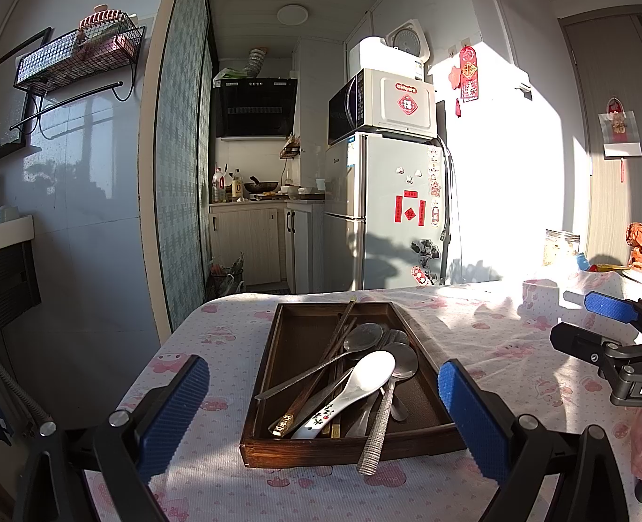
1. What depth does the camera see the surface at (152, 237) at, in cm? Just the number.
67.7
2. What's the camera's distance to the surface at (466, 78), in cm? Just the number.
85.0
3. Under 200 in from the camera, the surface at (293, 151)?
yes
